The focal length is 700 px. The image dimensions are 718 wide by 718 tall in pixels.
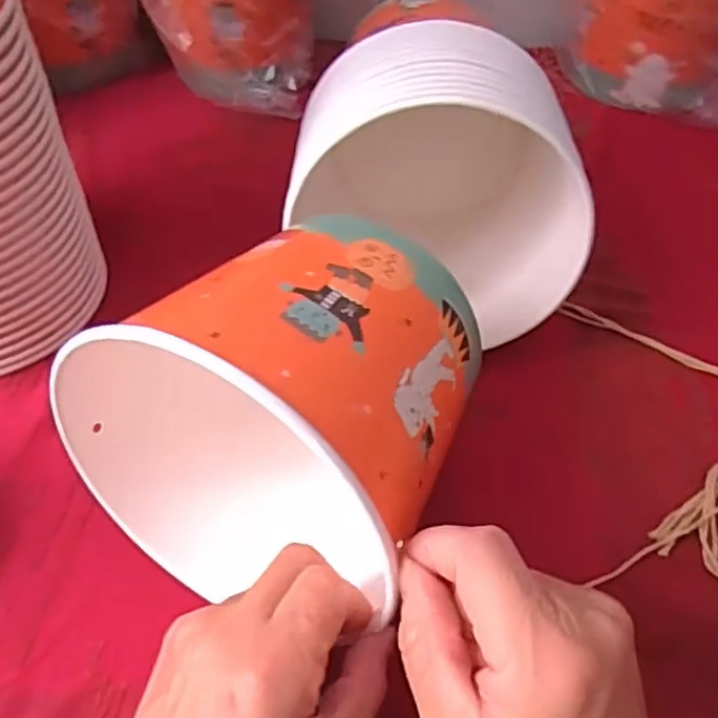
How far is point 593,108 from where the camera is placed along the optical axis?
65.0 cm

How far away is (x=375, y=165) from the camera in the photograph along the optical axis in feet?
1.597

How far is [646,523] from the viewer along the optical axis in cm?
37.0

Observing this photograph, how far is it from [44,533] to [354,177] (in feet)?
0.979

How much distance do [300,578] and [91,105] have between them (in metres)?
0.505

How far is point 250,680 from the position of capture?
0.747 ft

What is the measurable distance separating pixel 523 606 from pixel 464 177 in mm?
340

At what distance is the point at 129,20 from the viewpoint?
65.1 cm

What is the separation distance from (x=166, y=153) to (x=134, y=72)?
0.373 feet

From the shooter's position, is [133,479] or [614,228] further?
[614,228]

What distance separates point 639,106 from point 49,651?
25.42 inches

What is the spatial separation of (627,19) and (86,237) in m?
0.488

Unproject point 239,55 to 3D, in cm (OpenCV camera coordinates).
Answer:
(-10.7, -27.3, 62.6)

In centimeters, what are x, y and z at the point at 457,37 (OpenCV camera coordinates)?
(5.4, -17.9, 38.7)

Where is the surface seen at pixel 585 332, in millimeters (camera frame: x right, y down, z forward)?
(148, -18, 456)

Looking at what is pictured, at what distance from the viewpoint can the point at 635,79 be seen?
63.7cm

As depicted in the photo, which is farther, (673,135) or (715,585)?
(673,135)

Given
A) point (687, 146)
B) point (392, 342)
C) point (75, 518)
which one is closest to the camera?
point (392, 342)

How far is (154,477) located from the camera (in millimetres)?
339

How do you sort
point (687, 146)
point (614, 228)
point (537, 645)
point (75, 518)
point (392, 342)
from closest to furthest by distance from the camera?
point (537, 645) < point (392, 342) < point (75, 518) < point (614, 228) < point (687, 146)

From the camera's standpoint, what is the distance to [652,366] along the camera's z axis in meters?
0.448

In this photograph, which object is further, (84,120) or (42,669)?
(84,120)

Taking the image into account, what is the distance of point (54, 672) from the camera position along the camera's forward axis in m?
0.318
